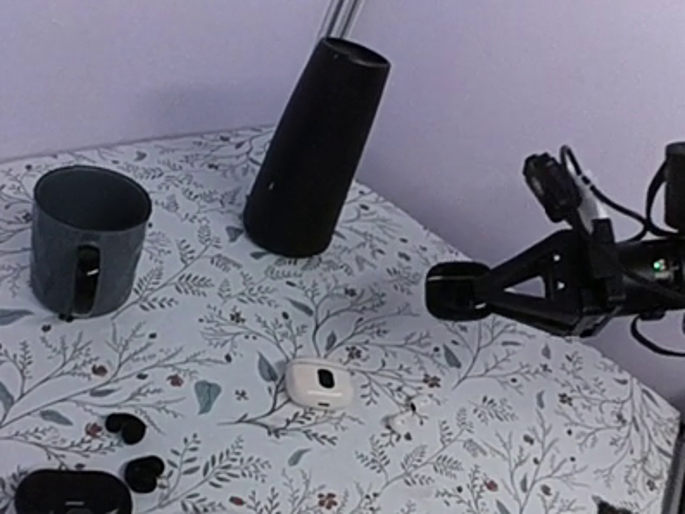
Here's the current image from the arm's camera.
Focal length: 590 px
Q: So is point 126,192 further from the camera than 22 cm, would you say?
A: yes
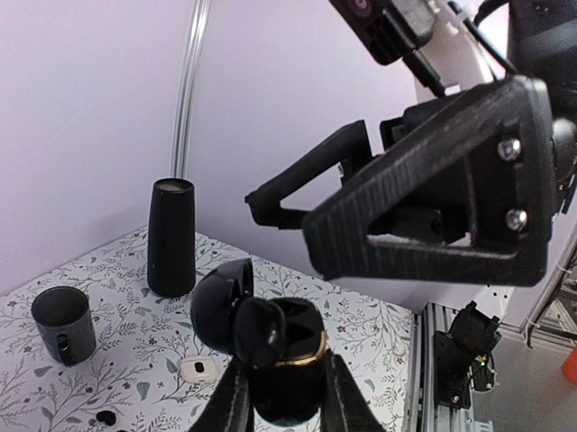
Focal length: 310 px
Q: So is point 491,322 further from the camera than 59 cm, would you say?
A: no
